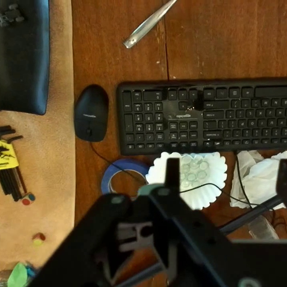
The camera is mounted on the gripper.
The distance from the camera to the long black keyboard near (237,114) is 21 inches.
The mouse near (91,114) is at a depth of 21 inches.
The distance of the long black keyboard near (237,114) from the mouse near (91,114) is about 11 inches.
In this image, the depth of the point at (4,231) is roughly 26 inches.
